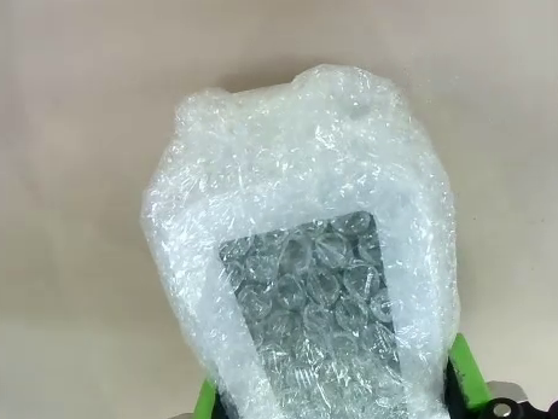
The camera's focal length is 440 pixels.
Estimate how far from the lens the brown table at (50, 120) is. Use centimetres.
15.3
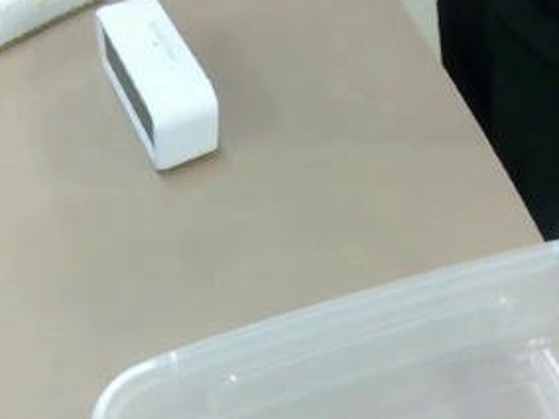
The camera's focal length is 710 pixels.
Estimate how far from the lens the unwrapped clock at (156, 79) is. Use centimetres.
48.9
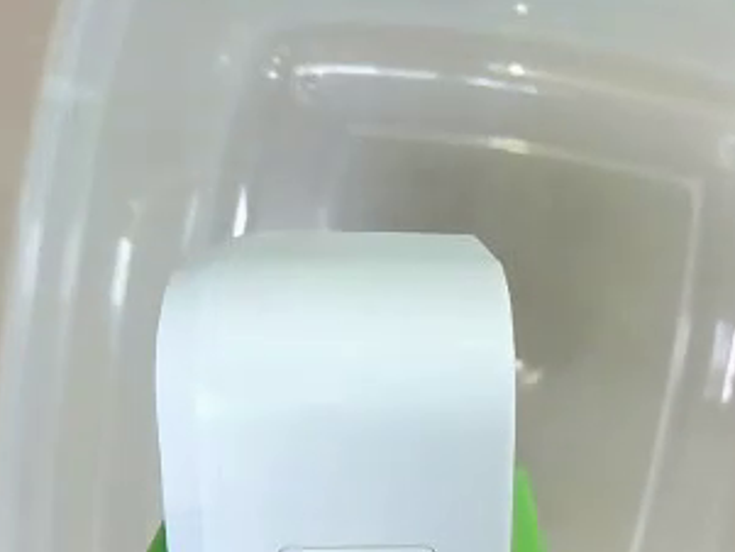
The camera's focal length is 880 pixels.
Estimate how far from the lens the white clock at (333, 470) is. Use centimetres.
10.6
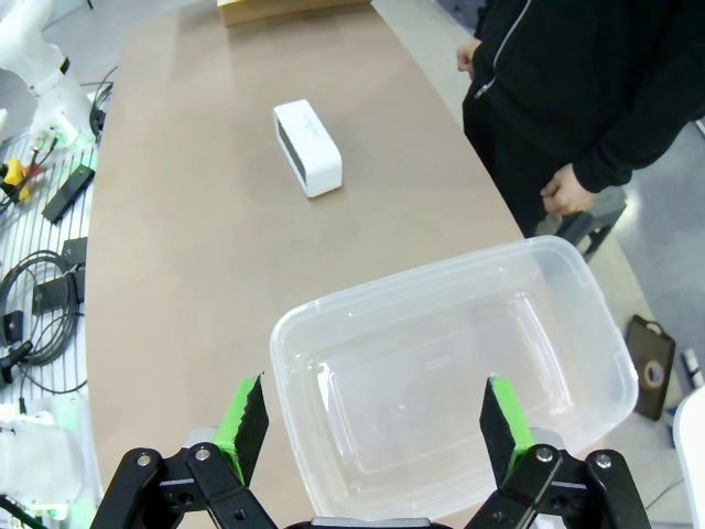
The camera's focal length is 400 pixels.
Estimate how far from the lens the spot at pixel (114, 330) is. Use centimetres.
44.3
